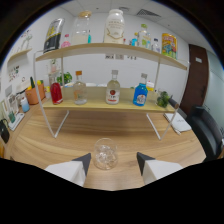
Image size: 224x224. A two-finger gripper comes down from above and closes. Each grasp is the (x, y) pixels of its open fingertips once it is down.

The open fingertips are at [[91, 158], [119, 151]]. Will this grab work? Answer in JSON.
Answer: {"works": true}

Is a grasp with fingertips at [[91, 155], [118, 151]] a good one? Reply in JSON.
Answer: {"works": true}

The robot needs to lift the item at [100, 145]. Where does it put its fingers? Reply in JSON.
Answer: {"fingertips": [[90, 154], [120, 154]]}

